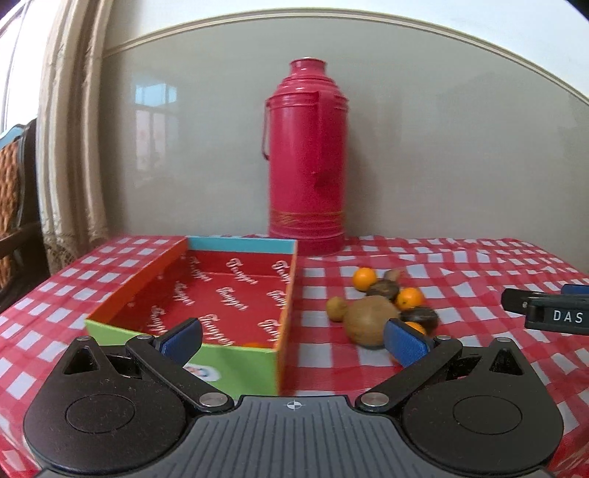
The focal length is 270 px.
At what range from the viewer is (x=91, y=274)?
39.0 centimetres

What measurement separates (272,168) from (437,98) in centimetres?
44.1

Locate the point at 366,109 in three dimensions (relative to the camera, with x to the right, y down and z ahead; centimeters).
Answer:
(16.1, -32.3, 53.8)

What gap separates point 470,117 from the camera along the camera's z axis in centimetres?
51.8

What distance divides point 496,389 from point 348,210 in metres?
0.580

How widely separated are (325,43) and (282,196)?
0.394 metres

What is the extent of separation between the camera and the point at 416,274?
0.414 metres

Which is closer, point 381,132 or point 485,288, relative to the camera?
point 485,288

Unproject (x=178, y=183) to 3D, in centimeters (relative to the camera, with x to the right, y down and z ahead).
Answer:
(-28.2, -17.3, 61.3)

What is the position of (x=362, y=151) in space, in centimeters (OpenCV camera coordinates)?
(15.2, -22.8, 57.0)

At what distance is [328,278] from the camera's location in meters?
0.405

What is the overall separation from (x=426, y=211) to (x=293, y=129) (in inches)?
14.99

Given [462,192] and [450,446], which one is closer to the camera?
[450,446]

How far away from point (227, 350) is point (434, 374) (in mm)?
133

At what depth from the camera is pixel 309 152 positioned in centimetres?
42.5

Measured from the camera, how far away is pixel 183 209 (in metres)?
0.634

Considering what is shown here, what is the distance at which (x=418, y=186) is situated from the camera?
586mm

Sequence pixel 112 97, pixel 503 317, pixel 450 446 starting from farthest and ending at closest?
1. pixel 112 97
2. pixel 503 317
3. pixel 450 446

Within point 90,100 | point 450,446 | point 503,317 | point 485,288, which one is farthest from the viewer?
point 90,100

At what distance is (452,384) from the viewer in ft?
0.199

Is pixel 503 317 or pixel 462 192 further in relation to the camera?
pixel 462 192

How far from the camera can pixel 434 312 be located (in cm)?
26.1

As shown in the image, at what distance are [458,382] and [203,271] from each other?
15.64 inches
